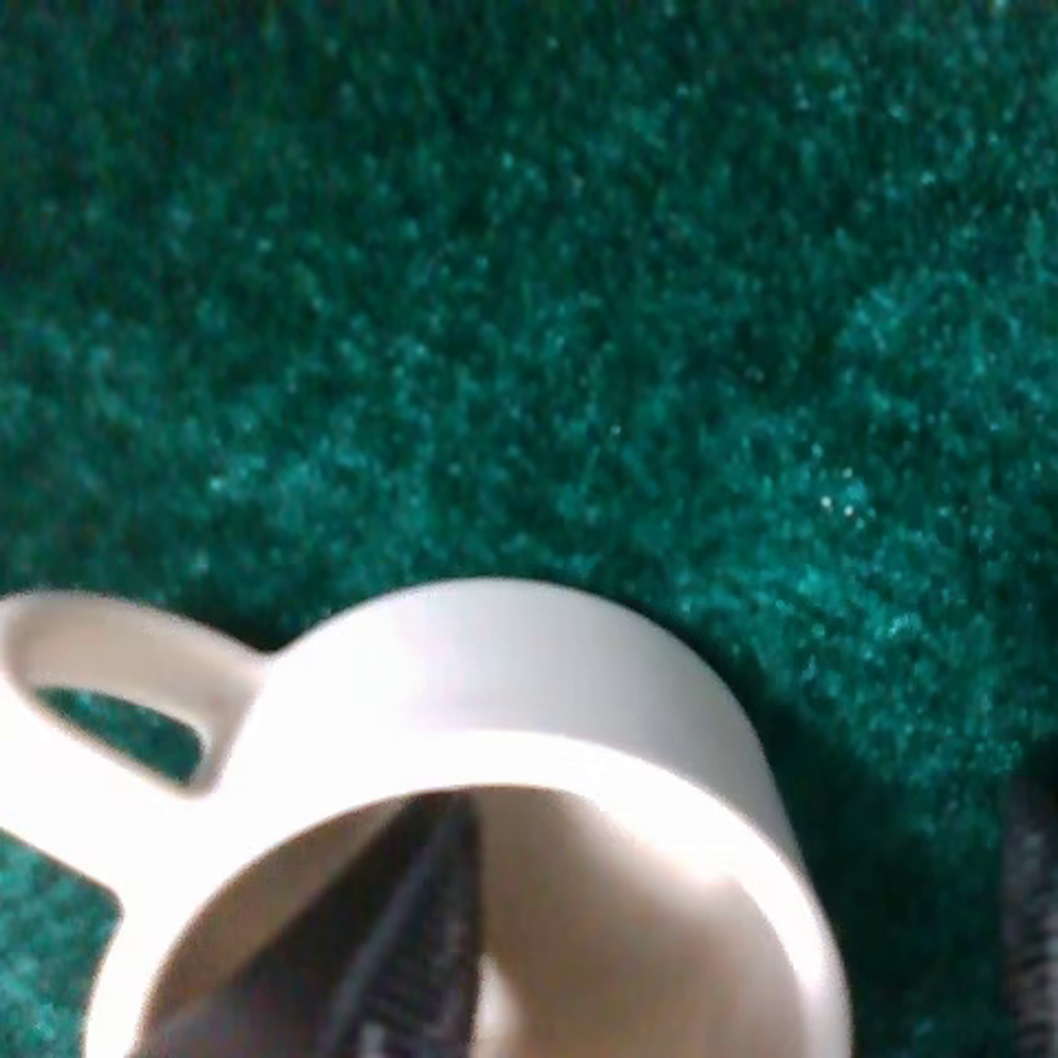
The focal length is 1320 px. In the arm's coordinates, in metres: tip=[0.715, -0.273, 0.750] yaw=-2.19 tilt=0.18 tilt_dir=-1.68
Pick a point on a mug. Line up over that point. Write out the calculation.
Mug: at (657, 926)
Spot straight below the gripper: (752, 878)
Gap right in the image ≈ -0.007 m
Gap up in the image ≈ -0.011 m
Image right, in the arm's axes = (cos(yaw), sin(yaw)) = (cos(-2.19), sin(-2.19)) = (-0.580, -0.814)
Image up, in the arm's axes = (-sin(yaw), cos(yaw)) = (0.814, -0.580)
Move = gap right × image right + gap up × image up = -0.007 × (-0.580, -0.814) + (-0.011) × (0.814, -0.580) = (-0.005, 0.012) m
Target = tip + move = (0.715, -0.273) + (-0.005, 0.012) = (0.710, -0.261) m
Distance to move = √((-0.005)² + 0.012²) = 0.013 m
Lined up before the move (within 0.02 m)? 0.013 < 0.02, so yes
